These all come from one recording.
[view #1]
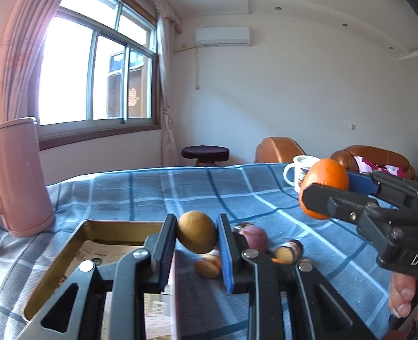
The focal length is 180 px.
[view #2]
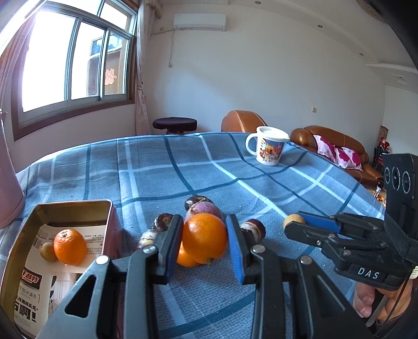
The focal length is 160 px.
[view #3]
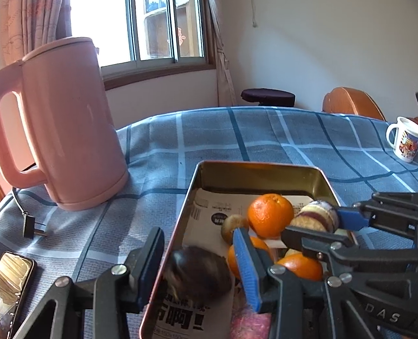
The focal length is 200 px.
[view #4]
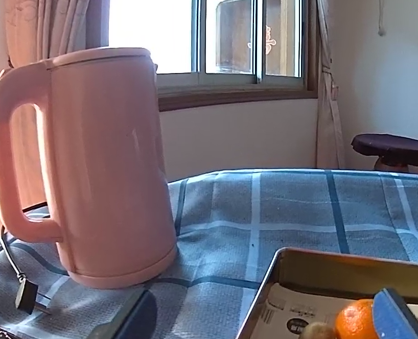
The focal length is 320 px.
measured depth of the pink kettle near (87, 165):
272 millimeters
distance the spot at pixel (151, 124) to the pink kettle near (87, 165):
77 millimeters
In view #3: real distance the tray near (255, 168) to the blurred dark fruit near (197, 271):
141 millimeters
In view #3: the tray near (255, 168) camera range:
225 millimeters
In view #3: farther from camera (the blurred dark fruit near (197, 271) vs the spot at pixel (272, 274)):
the blurred dark fruit near (197, 271)
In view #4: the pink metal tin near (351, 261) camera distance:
233 millimeters
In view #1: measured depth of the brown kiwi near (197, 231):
101 millimeters
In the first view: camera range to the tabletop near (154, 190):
413 millimeters
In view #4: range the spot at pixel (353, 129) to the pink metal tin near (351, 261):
2494 millimeters
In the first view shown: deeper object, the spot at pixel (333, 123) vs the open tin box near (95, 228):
the spot at pixel (333, 123)
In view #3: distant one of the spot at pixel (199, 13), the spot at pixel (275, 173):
the spot at pixel (199, 13)
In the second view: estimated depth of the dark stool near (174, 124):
1920 millimeters
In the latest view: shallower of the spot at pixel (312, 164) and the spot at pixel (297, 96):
the spot at pixel (297, 96)
